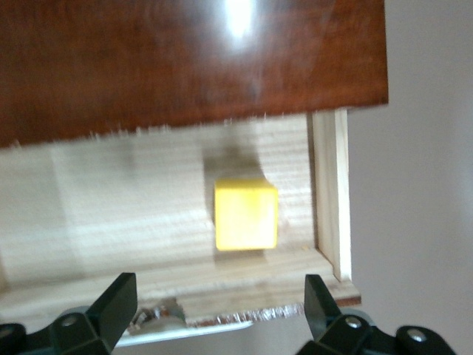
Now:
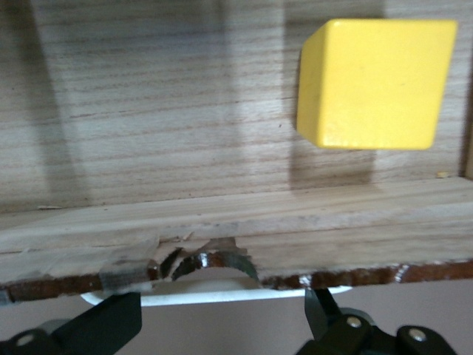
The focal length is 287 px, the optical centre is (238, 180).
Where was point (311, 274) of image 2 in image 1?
[213, 317]
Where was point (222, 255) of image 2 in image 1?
[167, 309]
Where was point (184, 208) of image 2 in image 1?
[146, 278]
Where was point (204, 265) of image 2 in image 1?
[157, 315]
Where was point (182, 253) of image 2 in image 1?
[143, 309]
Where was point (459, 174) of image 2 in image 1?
[314, 247]
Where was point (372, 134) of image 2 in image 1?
[244, 240]
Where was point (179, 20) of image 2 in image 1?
[141, 167]
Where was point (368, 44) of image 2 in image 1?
[237, 198]
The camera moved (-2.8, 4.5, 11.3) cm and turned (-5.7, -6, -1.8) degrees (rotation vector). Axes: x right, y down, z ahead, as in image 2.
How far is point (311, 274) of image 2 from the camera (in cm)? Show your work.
Same point in image 1: (213, 317)
Lens distortion: small
Without the rotation = (213, 317) rotated by (5.7, 6, 1.8) degrees = (240, 283)
Parallax in x = 240 - 311 = -71 px
Pixels from centre = 240 - 238 = 2 px
Depth = (focal length * move right - pixels from centre * move ahead) / parallax = (287 * (-2.8) - 2 * 11.3) / (-71) = (-803.6 - 22.6) / (-71) = -826.2 / (-71) = 11.6 cm
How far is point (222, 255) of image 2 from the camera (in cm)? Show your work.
Same point in image 1: (167, 309)
Lens distortion: small
Without the rotation = (167, 309) rotated by (5.7, 6, 1.8) degrees = (197, 272)
Parallax in x = 197 - 222 = -25 px
Pixels from centre = 197 - 238 = -41 px
Depth = (focal length * move right - pixels from centre * move ahead) / parallax = (287 * (-2.8) - (-41) * 11.3) / (-25) = (-803.6 - (-463.3)) / (-25) = -340.3 / (-25) = 13.6 cm
